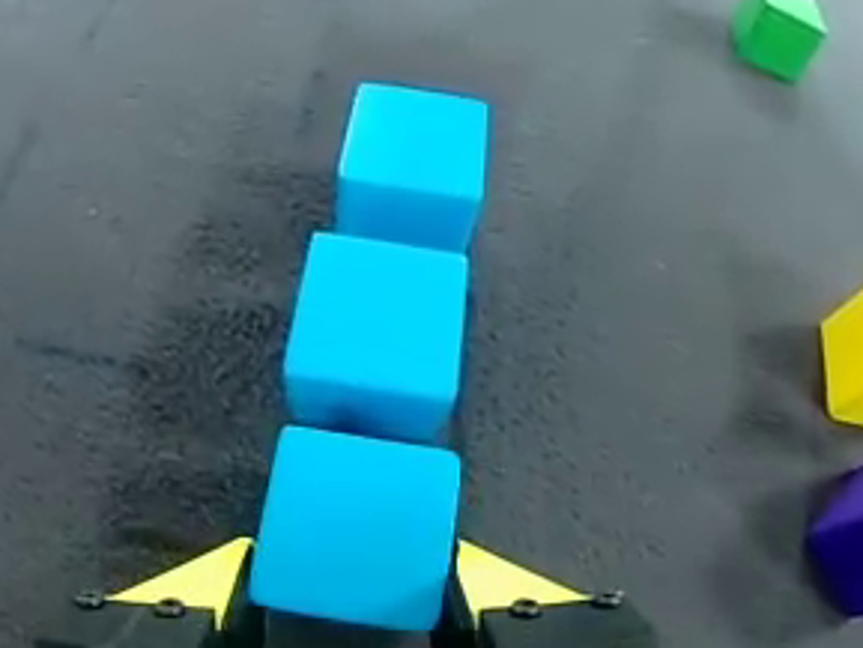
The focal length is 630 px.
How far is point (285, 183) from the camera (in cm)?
16.3
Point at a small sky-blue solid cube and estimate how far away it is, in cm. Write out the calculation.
Location: (413, 174)
Endpoints: (340, 154), (485, 178)
Span in the image = √((485 − 340)² + (178 − 154)²) = 147 px
True span ≈ 3.0 cm
Depth = focal length × true span / span in the image = 630 × 3.0 / 147 = 12.9 cm
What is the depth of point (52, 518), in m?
0.12
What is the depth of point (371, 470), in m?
0.09
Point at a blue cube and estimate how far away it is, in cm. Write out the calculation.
Location: (359, 512)
Endpoints: (263, 514), (451, 546)
Span in the image = √((451 − 263)² + (546 − 514)²) = 191 px
True span ≈ 2.9 cm
Depth = focal length × true span / span in the image = 630 × 2.9 / 191 = 9.6 cm
